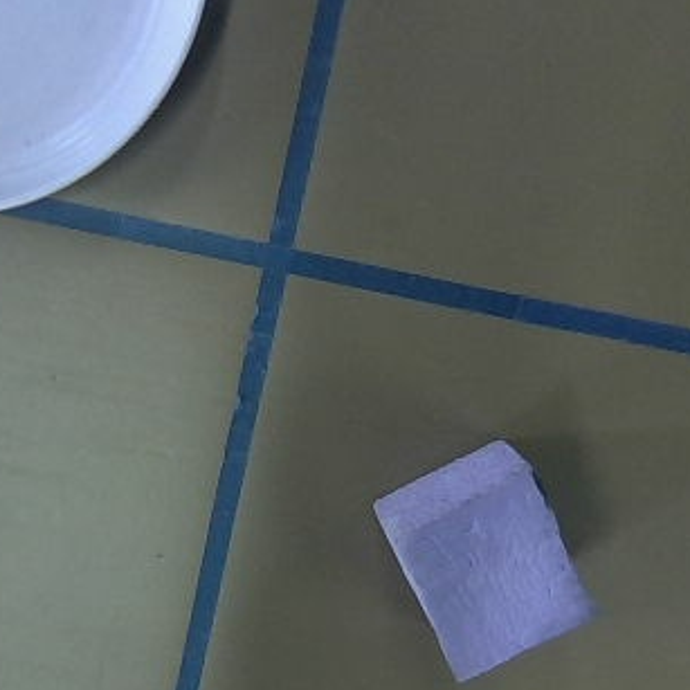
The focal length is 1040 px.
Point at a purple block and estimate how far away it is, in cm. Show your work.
Position in the image: (470, 531)
Edges: (442, 467), (529, 647)
Span in the image = √((529 - 442)² + (647 - 467)²) = 200 px
Physical span ≈ 7.8 cm
Distance from the camera = focal length × physical span / span in the image = 1040 × 7.8 / 200 = 40.6 cm
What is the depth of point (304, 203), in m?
0.405
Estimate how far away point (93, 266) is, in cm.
41.1
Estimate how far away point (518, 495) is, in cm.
36.9
